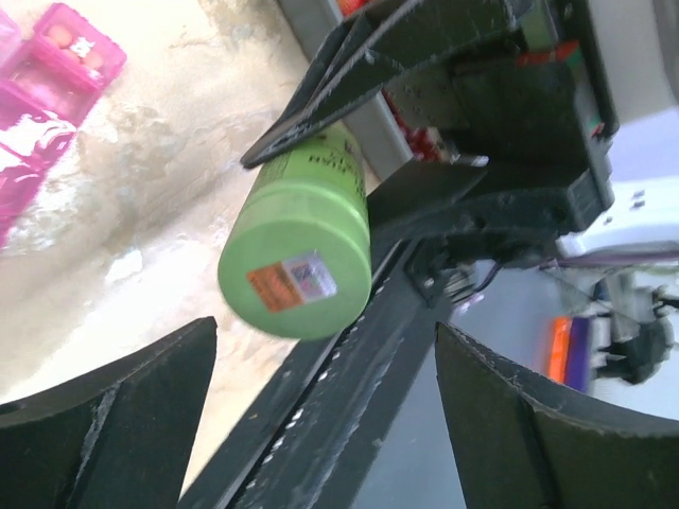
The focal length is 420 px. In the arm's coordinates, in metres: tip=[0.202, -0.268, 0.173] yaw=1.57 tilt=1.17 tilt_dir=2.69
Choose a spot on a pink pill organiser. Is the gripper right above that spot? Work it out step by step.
Pink pill organiser: at (55, 73)
Spot straight below the gripper: (323, 326)
Gap right in the image: about -0.061 m
Gap up in the image: about 0.134 m
Image right, in the arm's axes = (cos(yaw), sin(yaw)) = (cos(1.57), sin(1.57)) = (0.001, 1.000)
Image up, in the arm's axes = (-sin(yaw), cos(yaw)) = (-1.000, 0.001)
Move = gap right * image right + gap up * image up = -0.061 * (0.001, 1.000) + 0.134 * (-1.000, 0.001) = (-0.134, -0.061) m
New position = tip + move = (0.202, -0.268) + (-0.134, -0.061) = (0.068, -0.329) m
Distance to move = sqrt((-0.134)^2 + (-0.061)^2) = 0.147 m
Lined up (within 0.02 m)? 0.147 >= 0.02, so no
